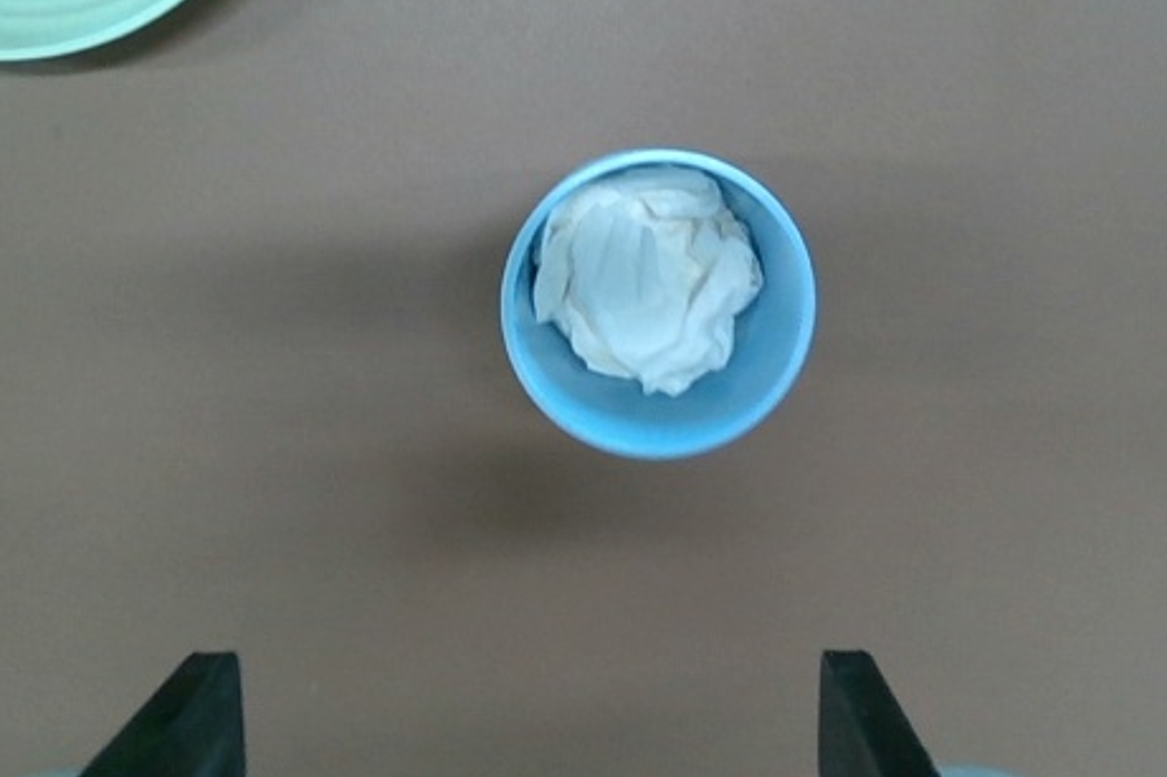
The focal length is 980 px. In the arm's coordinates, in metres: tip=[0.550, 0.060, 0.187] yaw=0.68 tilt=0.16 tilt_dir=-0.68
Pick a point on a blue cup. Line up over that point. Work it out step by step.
Blue cup: at (606, 411)
Where the gripper would land: (547, 345)
Offset right in the picture: about 0.018 m
Offset up in the picture: about 0.002 m
Picture right, in the arm's axes = (cos(yaw), sin(yaw)) = (cos(0.68), sin(0.68)) = (0.778, 0.629)
Picture up, in the arm's axes = (-sin(yaw), cos(yaw)) = (-0.629, 0.778)
Move = offset right * picture right + offset up * picture up = 0.018 * (0.778, 0.629) + 0.002 * (-0.629, 0.778) = (0.013, 0.013) m
Goal = tip + move = (0.550, 0.060) + (0.013, 0.013) = (0.563, 0.073) m
Distance to move = sqrt(0.013^2 + 0.013^2) = 0.018 m
Lined up before the move (within 0.02 m)? 0.018 < 0.02, so yes
